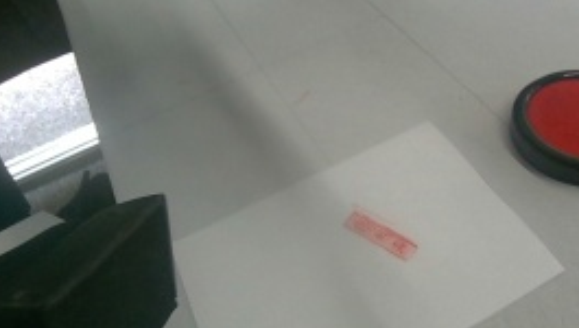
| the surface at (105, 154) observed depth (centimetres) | 28.7 |
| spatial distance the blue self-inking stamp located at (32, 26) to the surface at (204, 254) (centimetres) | Not in the image |
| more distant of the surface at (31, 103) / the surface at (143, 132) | surface at (31, 103) |
